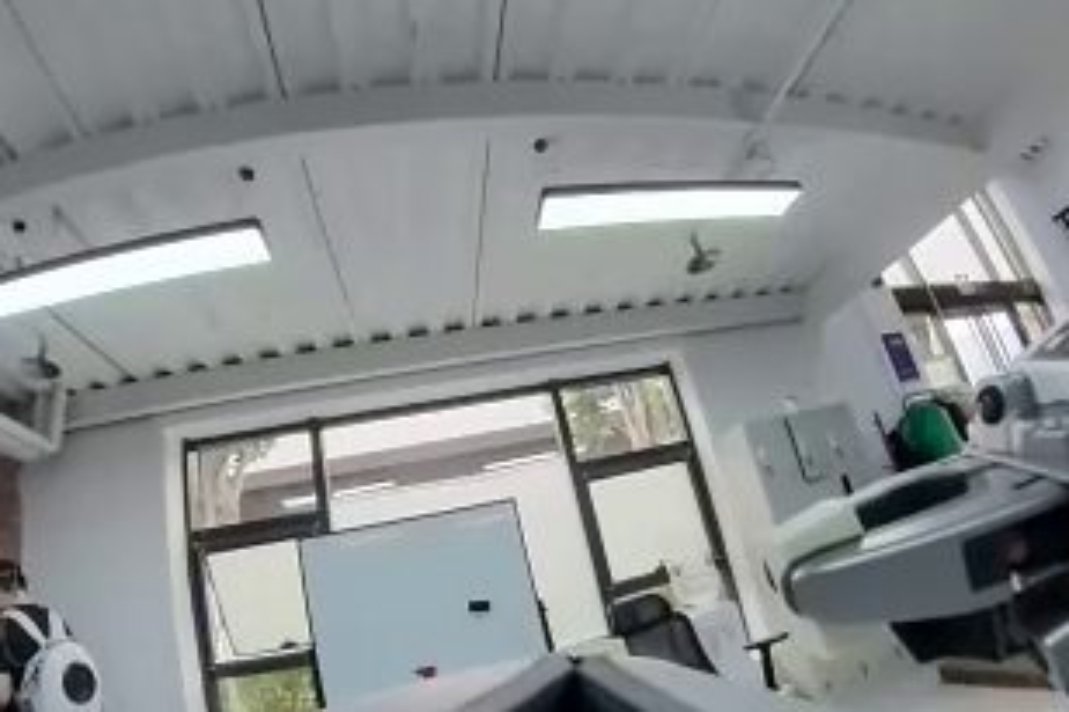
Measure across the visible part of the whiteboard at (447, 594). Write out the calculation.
Physical size ≈ 116.7 cm
Edge pixels: (314, 625), (530, 576)
Apparent size = sqrt((530 - 314)^2 + (625 - 576)^2) = 221 px
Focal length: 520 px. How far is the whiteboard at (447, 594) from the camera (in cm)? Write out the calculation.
Depth = focal length * physical size / apparent size = 520 * 116.7 / 221 = 274.6 cm
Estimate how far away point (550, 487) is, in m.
3.585
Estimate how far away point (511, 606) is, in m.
2.704
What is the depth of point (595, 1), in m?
1.455
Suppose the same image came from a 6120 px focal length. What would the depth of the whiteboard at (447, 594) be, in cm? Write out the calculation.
Depth = focal length * physical size / apparent size = 6120 * 116.7 / 221 = 3231.7 cm
